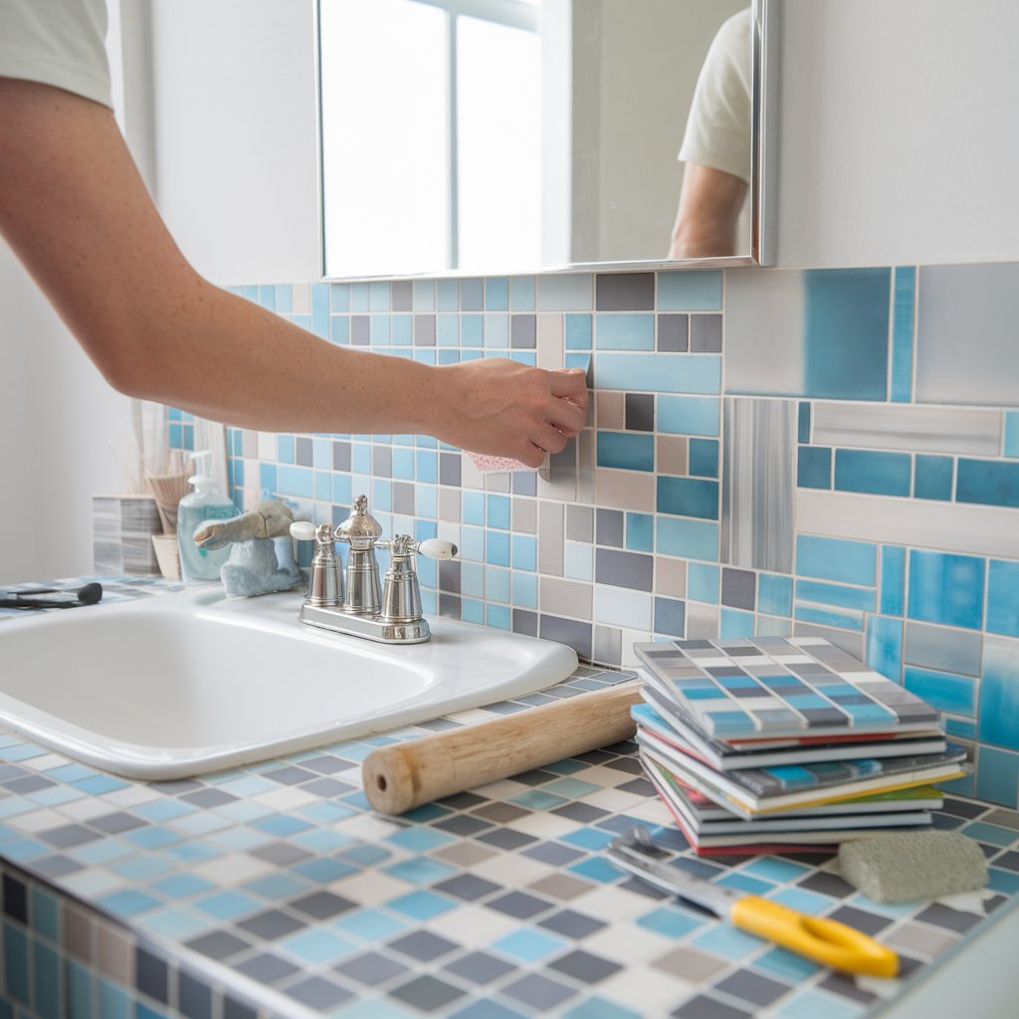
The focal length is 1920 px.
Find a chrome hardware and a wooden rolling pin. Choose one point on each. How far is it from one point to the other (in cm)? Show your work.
Chrome hardware: pixel (364, 581), depth: about 175.3 cm
Wooden rolling pin: pixel (497, 749), depth: about 136.2 cm
Difference in the image plane: about 16.1 cm
Depth difference = 175.3 - 136.2 = 39.1 cm
Distance = sqrt(difference in the image plane^2 + depth difference^2) = sqrt(16.1^2 + 39.1^2) = 42.3 cm
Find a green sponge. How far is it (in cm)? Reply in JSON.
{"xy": [914, 865], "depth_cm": 122.0}
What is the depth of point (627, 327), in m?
1.598
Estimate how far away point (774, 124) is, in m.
1.454
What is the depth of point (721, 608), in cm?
154.4
